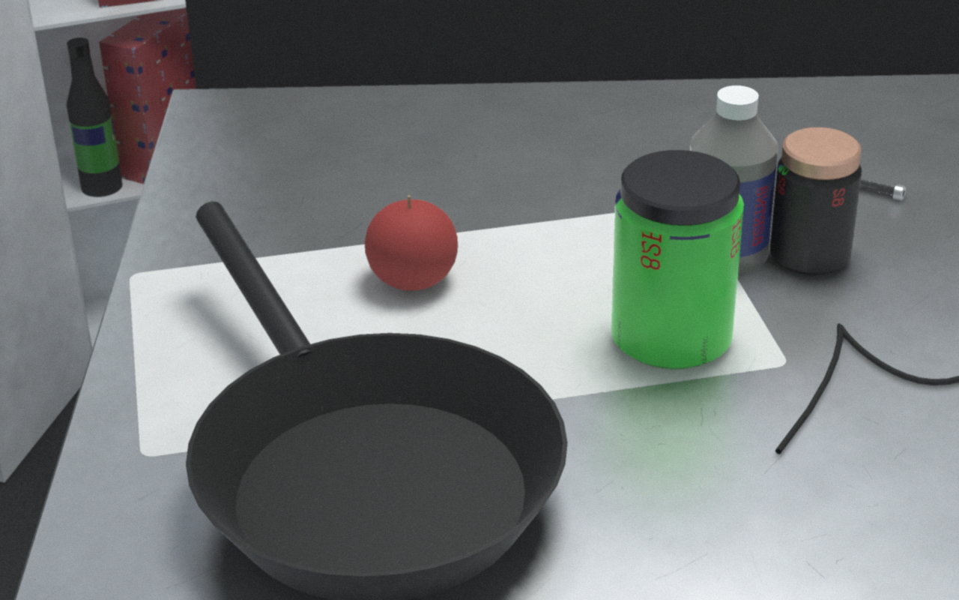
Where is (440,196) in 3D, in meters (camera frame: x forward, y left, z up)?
(1.394, 0.033, 0.086)

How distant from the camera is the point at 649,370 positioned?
118.9 centimetres

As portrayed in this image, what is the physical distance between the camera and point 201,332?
123.8 centimetres

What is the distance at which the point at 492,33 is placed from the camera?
1.718 m

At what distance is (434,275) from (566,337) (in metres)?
0.111

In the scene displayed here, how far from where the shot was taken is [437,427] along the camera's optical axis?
3.721ft

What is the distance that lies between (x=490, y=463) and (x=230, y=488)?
17.0cm

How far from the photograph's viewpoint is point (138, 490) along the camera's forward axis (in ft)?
3.583

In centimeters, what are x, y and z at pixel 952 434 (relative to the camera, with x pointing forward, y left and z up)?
(112.4, -31.8, -9.0)

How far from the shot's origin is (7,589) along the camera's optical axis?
2.167 metres

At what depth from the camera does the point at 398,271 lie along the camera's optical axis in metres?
1.244

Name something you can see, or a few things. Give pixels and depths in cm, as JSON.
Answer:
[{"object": "bolt", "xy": [885, 189], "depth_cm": 137.6}, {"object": "jar", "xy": [676, 259], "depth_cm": 113.1}]

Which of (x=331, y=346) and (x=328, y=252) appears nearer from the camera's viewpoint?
(x=331, y=346)

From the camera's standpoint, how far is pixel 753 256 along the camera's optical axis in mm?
1286

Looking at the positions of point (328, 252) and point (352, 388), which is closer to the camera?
point (352, 388)

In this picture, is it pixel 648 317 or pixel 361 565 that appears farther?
pixel 648 317

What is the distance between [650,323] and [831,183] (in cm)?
18.8

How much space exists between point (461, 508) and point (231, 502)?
146 millimetres
